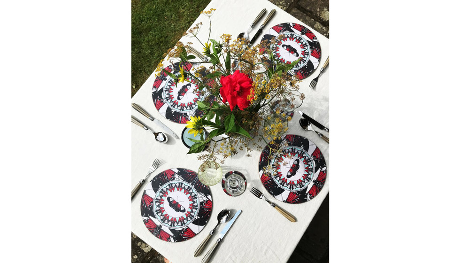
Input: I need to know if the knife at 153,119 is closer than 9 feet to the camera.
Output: Yes.
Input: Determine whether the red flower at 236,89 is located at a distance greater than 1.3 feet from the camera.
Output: Yes.
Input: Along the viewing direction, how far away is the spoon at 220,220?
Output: Approximately 4.1 feet.
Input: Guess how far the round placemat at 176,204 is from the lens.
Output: Approximately 4.2 feet.
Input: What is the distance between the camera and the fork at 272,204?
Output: Approximately 4.1 feet.
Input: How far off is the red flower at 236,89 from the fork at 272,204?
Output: Approximately 1.7 feet.
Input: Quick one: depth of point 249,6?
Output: Approximately 4.7 feet.
